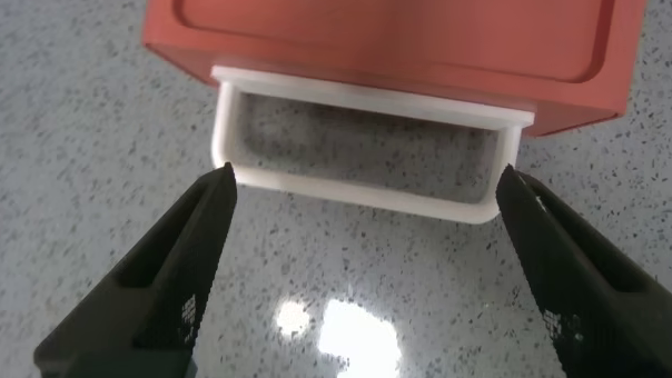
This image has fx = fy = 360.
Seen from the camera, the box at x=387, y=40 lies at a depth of 0.146 meters.
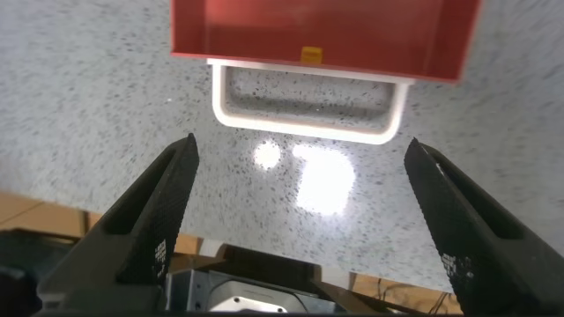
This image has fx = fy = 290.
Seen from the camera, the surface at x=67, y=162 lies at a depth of 0.314 meters.
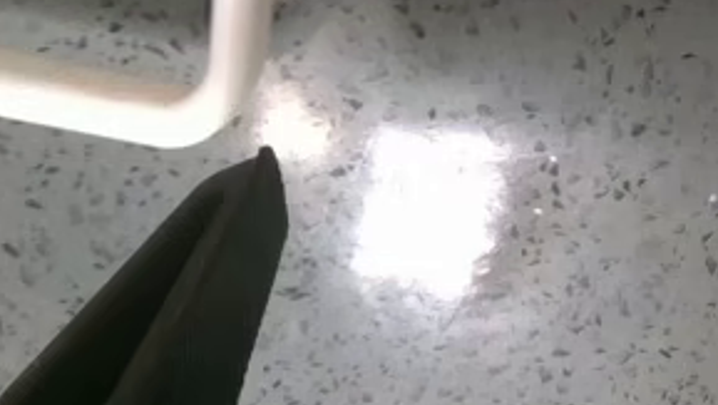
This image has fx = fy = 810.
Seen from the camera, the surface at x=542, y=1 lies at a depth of 0.172 meters.
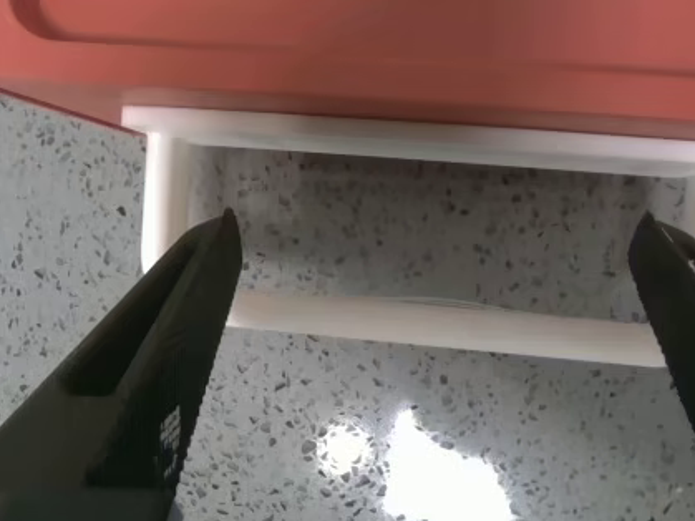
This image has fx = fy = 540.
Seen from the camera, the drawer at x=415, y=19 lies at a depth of 0.103 meters.
